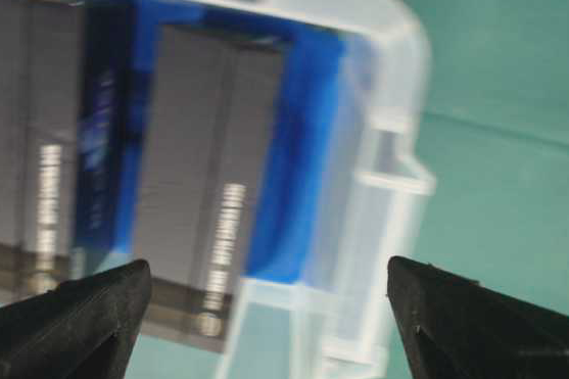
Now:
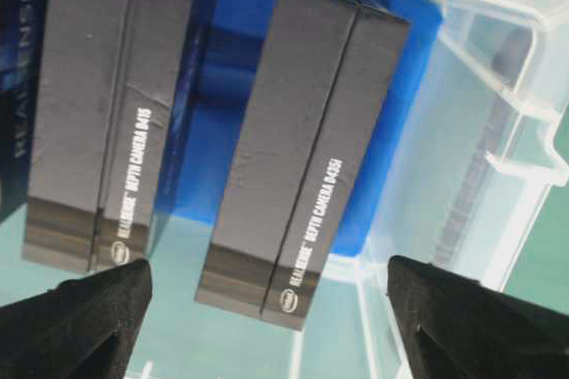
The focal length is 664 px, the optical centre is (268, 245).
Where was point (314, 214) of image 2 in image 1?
[219, 237]
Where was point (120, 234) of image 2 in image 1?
[39, 266]
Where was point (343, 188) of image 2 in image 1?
[248, 211]
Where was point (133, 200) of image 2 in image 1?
[52, 233]
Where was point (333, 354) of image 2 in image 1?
[254, 376]
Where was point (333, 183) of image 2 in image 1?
[234, 207]
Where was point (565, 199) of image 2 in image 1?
[499, 216]
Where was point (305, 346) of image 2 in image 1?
[231, 370]
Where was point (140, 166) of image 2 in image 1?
[57, 199]
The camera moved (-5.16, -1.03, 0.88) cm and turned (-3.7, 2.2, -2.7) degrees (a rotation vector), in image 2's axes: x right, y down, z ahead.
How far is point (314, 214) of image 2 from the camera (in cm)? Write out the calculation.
Match in image 1: (219, 237)
Lens distortion: small
Without the rotation = (219, 237) rotated by (3.7, -2.2, 2.7) degrees = (195, 191)
Shift in x = 195 − 314 = -119 px
Pixels from centre = 195 − 268 = -73 px
Depth = (focal length × move right − pixels from centre × move ahead) / shift = (664 × (-5.16) − (-73) × 0.88) / (-119) = (-3426.24 − (-64.24)) / (-119) = -3362 / (-119) = 28.3 cm
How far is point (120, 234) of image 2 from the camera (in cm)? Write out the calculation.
Match in image 1: (39, 266)
Lens distortion: small
Without the rotation = (39, 266) rotated by (3.7, -2.2, 2.7) degrees = (10, 212)
Shift in x = 10 − 120 = -110 px
Pixels from centre = 10 − 268 = -258 px
Depth = (focal length × move right − pixels from centre × move ahead) / shift = (664 × (-5.16) − (-258) × 0.88) / (-110) = (-3426.24 − (-227.04)) / (-110) = -3199.2 / (-110) = 29.1 cm
